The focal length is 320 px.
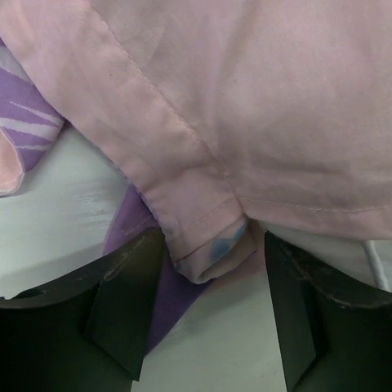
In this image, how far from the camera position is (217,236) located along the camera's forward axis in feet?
0.402

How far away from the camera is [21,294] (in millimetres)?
83

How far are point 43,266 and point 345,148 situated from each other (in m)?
0.119

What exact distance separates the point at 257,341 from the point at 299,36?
156mm

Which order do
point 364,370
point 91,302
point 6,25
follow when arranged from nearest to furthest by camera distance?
point 364,370 → point 91,302 → point 6,25

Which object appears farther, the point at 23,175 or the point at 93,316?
the point at 23,175

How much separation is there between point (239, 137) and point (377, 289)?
55mm

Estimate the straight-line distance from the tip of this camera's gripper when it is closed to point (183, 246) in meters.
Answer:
0.026

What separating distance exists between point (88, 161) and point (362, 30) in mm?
113

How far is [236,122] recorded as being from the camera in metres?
0.091

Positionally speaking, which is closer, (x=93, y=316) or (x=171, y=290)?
(x=93, y=316)

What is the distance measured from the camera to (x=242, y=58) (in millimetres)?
82

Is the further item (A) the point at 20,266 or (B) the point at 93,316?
(A) the point at 20,266

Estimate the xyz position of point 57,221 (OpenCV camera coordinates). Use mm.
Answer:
(-56, 10, 134)

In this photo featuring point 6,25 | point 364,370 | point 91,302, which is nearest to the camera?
point 364,370

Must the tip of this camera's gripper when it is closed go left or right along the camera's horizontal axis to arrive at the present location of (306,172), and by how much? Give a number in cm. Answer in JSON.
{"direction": "right", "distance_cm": 2.3}

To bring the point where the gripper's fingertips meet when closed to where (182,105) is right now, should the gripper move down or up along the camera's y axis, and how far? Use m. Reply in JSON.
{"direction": "up", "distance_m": 0.047}

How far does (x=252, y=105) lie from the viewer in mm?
85

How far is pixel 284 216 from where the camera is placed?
0.332ft

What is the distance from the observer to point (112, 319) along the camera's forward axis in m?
0.094

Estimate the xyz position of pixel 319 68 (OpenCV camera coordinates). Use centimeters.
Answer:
(2.9, -3.0, 7.2)

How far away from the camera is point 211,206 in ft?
0.390

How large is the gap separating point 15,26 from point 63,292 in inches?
3.43

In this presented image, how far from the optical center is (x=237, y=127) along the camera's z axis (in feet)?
0.300

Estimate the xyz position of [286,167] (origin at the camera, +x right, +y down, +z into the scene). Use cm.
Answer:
(2.6, -0.8, 8.9)

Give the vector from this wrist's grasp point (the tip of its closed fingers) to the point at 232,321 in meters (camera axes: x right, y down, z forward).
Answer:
(0.012, 0.049, 0.019)

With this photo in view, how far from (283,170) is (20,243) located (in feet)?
0.340
